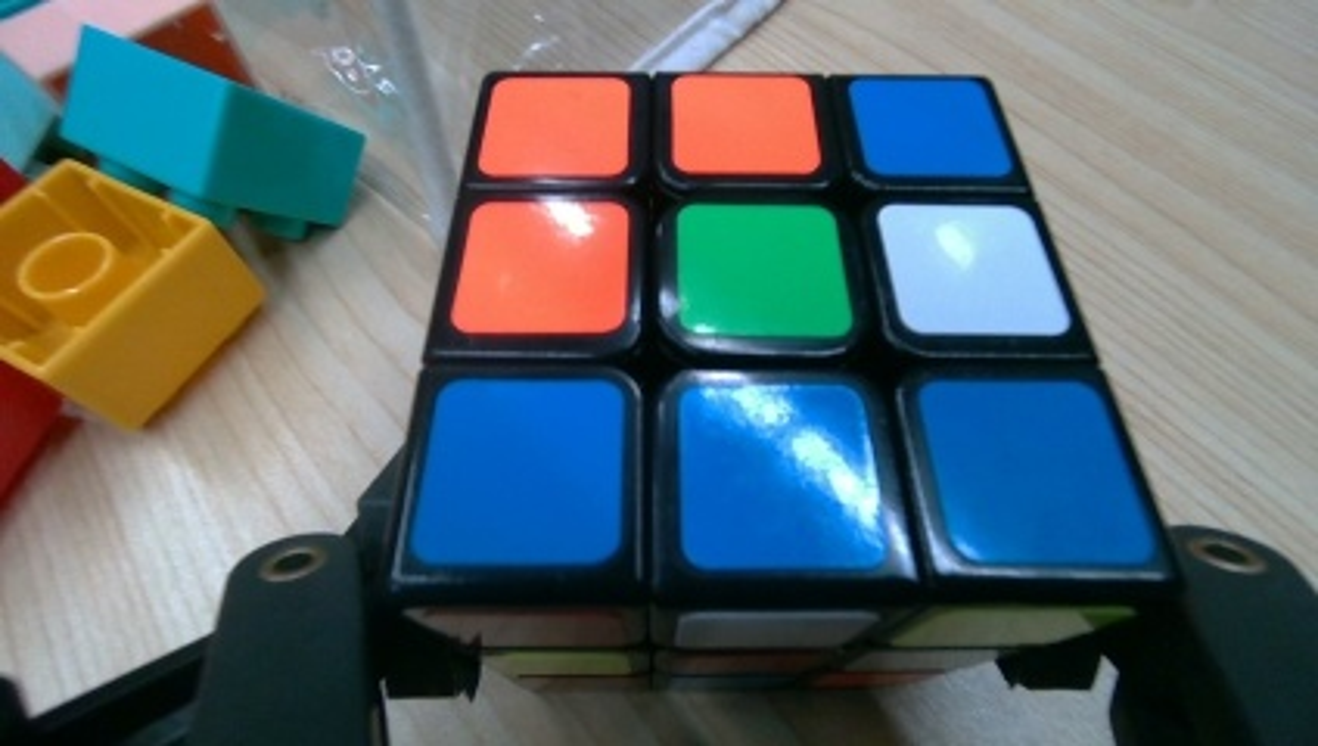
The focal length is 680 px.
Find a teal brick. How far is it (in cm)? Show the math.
Position in the image: (200, 141)
Edges: (181, 202), (230, 81)
Size in pixels = sqrt((230 - 181)^2 + (202 - 81)^2) = 131 px
Real size ≈ 2.2 cm
Distance = focal length * real size / size in pixels = 680 * 2.2 / 131 = 11.4 cm
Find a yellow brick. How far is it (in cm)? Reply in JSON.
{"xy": [107, 312], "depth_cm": 9.6}
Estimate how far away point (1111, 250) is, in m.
0.134
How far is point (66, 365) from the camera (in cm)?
9.4
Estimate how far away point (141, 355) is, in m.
0.103
